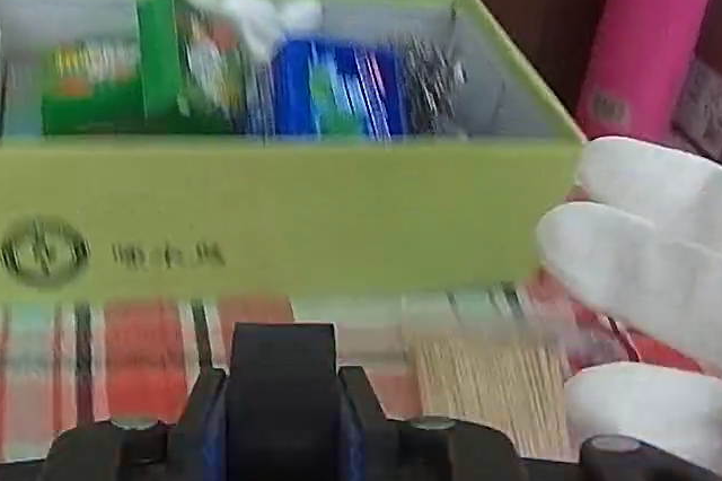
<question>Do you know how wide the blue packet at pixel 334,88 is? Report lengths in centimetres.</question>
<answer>Looks like 5.5 cm.</answer>
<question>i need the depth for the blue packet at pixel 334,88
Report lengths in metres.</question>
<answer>The depth is 0.332 m.</answer>
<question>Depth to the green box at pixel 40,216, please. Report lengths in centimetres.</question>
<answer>31.3 cm or so.</answer>
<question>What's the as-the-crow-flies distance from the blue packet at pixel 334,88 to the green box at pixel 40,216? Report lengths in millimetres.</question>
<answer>It comes to 126 mm.</answer>
